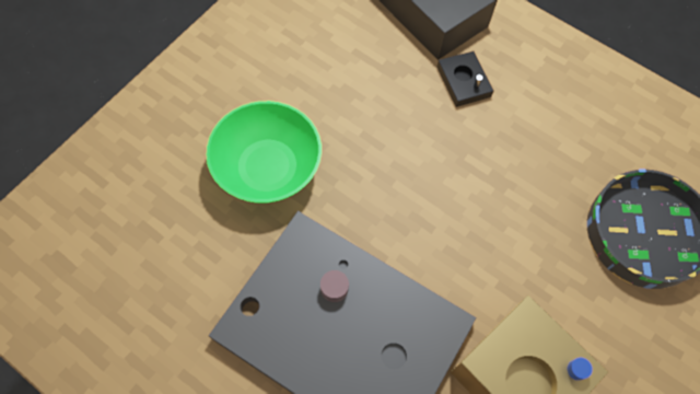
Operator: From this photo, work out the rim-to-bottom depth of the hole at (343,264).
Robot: around 0.5cm
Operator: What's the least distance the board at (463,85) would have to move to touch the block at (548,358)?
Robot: around 24.7cm
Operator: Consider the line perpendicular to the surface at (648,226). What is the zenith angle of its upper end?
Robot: around 0°
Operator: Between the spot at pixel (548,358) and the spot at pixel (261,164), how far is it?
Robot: around 36.0cm
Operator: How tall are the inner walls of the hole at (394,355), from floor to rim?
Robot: around 0.5cm
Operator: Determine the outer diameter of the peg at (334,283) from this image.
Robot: around 2.8cm
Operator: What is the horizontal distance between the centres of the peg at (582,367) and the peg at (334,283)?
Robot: around 23.6cm
